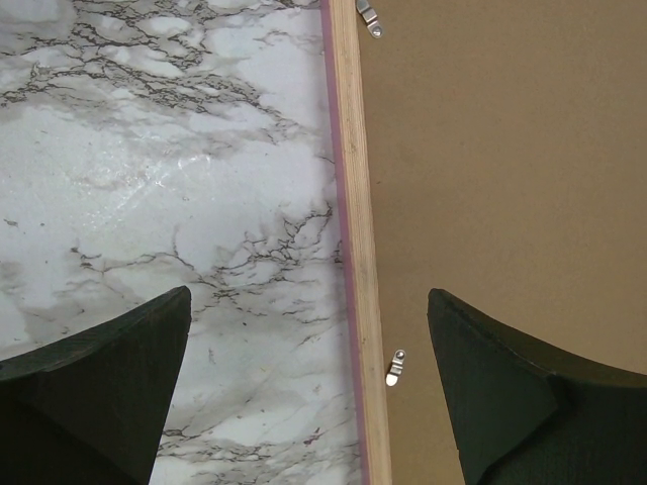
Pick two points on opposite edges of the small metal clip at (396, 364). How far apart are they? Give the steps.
Actual size ≈ 2.4 cm
Edges: (389, 386), (402, 351)
Apparent size = √((402 − 389)² + (386 − 351)²) = 37 px
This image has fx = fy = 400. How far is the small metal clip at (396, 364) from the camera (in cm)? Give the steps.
Depth = focal length × actual size ÷ apparent size = 400 × 2.4 ÷ 37 = 25.9 cm
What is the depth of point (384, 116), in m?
0.246
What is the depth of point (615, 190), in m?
0.286
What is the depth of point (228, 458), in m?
0.250
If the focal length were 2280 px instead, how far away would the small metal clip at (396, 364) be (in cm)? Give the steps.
Depth = focal length × actual size ÷ apparent size = 2280 × 2.4 ÷ 37 = 147.9 cm
